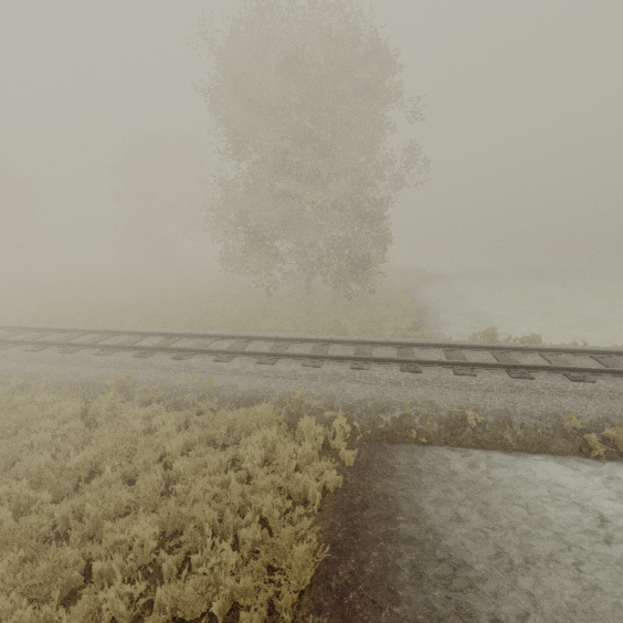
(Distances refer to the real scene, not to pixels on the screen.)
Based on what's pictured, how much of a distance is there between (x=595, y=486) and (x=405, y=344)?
5859 millimetres

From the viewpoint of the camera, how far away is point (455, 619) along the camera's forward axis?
4.38 meters

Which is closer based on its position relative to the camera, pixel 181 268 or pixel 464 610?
pixel 464 610

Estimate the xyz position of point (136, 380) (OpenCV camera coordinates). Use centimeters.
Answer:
(-494, 194, 1005)

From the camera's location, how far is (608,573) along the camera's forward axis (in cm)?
497

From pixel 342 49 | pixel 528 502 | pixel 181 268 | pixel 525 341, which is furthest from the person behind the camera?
pixel 181 268

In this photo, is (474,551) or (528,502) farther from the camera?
(528,502)

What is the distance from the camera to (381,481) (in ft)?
22.0

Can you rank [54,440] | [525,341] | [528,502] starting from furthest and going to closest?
[525,341]
[54,440]
[528,502]

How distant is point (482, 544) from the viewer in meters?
5.41

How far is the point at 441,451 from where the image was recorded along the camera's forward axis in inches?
298

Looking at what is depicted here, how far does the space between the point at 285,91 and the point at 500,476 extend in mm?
17390

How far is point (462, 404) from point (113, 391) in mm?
8839

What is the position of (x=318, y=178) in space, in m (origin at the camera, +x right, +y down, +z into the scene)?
(0.31, -5.93, 15.57)

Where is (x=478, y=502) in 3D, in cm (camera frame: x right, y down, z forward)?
(291, 331, 621)

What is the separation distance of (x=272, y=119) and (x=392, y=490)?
668 inches

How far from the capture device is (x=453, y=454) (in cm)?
748

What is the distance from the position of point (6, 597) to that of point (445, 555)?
5732 mm

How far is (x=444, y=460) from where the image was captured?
7.30m

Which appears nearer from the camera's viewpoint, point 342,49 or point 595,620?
point 595,620

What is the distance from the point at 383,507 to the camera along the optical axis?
6070 millimetres
